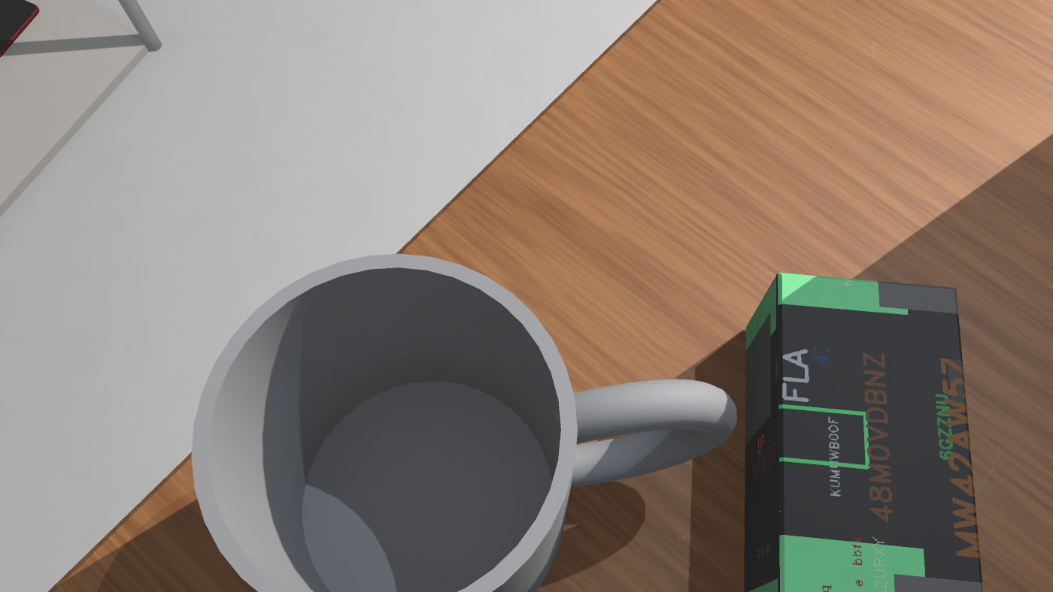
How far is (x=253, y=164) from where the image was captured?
1317 mm

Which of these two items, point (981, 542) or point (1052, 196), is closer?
point (981, 542)

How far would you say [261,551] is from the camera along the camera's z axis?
0.575 ft

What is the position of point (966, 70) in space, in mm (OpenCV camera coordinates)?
(137, -70, 288)

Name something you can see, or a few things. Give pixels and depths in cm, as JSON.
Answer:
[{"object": "mug", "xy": [416, 434], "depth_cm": 24.0}]

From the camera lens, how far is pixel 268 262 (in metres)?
1.256

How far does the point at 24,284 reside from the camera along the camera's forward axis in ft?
4.091

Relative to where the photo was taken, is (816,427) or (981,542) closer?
(816,427)

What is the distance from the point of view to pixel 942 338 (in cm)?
21.3

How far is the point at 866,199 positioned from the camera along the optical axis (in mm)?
271

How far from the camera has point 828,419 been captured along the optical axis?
20.6 cm

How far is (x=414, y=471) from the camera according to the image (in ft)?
0.776

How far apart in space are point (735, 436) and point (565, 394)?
0.297 feet

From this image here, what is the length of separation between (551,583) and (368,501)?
50mm

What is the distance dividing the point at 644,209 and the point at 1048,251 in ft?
0.378

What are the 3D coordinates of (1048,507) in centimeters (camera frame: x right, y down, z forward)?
(13.3, 5.4, 23.5)

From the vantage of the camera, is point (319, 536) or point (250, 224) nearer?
point (319, 536)

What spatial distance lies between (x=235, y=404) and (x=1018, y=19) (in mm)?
268
